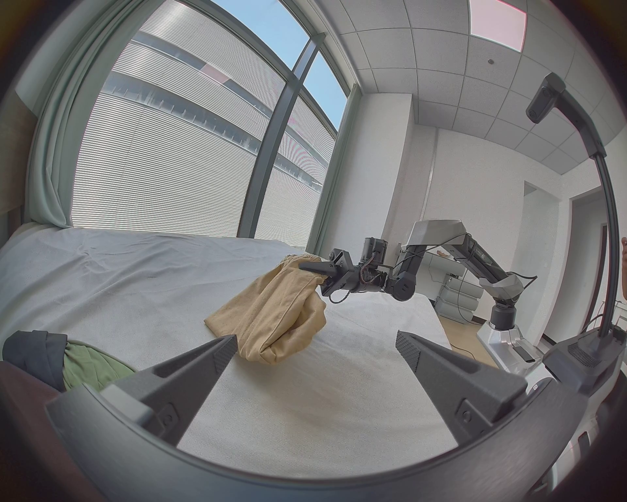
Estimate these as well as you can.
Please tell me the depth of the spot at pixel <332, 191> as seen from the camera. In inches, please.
85.7in
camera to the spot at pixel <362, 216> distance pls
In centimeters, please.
210.4cm
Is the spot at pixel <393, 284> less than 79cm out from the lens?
yep
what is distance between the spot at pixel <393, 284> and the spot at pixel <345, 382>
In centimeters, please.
23.5cm
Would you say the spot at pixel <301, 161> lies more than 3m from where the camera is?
nope
